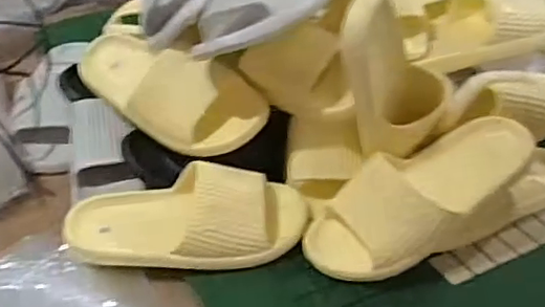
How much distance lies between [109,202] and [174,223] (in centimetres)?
7.8

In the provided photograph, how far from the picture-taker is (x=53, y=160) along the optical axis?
809 mm

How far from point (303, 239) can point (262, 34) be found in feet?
0.72

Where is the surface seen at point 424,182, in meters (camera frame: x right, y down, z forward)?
(0.164, 0.032, 0.694)

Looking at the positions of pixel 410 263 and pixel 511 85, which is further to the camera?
pixel 511 85

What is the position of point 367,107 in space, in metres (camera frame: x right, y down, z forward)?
(0.096, -0.047, 0.653)

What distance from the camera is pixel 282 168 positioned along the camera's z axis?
74.2 cm

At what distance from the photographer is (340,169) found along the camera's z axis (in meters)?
0.71

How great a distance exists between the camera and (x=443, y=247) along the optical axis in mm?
638

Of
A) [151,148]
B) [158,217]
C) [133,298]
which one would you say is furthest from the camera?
[151,148]

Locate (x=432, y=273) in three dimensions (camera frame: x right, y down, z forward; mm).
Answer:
(166, 126, 668)

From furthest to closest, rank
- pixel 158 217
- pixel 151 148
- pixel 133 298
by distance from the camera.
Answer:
pixel 151 148 > pixel 158 217 > pixel 133 298

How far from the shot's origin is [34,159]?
0.80 meters

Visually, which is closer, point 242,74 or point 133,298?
point 133,298

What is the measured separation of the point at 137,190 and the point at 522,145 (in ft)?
1.36

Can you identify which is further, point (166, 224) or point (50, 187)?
point (50, 187)

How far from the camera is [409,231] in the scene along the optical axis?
62.6cm

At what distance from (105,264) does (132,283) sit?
38 millimetres

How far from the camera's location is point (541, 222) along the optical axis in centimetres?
75.3

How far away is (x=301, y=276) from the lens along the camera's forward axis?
0.67 meters

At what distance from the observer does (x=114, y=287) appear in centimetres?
63.2

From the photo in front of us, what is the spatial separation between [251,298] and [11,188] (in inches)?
12.88

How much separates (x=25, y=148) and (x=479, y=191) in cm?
56.0
